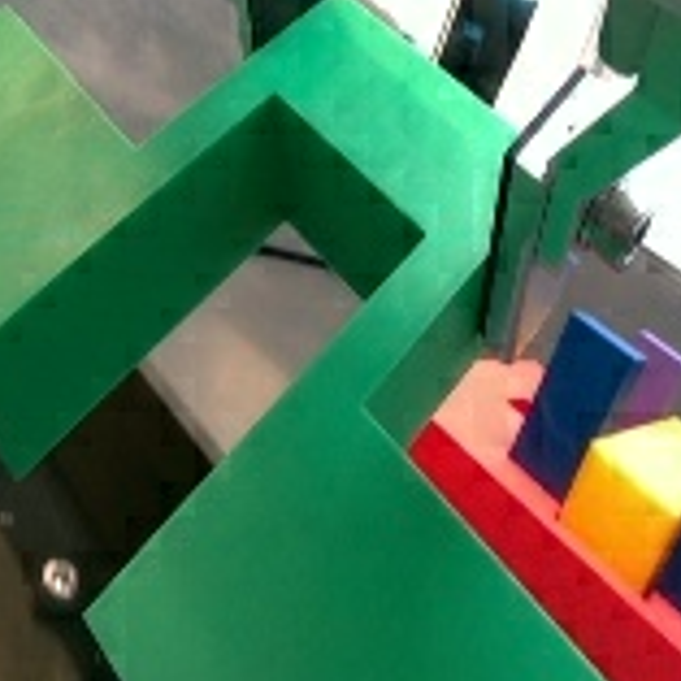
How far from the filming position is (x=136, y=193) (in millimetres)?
130

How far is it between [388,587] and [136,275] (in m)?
0.072

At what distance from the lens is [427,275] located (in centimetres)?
12.1

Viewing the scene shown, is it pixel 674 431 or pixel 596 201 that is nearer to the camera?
pixel 596 201

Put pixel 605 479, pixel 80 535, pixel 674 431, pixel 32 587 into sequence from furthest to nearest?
1. pixel 674 431
2. pixel 605 479
3. pixel 80 535
4. pixel 32 587

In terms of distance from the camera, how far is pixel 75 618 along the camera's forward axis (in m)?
0.183

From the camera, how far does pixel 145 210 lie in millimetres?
131

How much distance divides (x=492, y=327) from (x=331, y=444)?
42 mm

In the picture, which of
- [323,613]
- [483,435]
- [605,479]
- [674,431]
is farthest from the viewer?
[674,431]

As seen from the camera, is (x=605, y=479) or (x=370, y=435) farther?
(x=605, y=479)

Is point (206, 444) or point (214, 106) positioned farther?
point (206, 444)

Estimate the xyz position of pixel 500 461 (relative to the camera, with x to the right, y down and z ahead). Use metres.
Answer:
(0.068, 0.039, 0.286)

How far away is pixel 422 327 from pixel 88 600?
0.412ft

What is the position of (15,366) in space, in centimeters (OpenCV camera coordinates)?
(-5.9, 0.4, 12.4)

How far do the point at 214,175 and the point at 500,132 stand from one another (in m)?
0.060

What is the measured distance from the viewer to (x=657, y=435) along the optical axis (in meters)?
0.334

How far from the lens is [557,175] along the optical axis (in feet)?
0.348

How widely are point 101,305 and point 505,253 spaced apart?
77 millimetres

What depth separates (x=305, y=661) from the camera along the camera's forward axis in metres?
0.091

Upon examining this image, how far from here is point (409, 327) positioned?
0.380ft

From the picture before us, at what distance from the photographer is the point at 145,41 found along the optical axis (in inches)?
19.66

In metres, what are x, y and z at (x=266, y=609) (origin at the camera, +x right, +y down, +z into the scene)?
(-0.010, 0.028, 0.094)

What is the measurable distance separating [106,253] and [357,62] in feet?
0.202
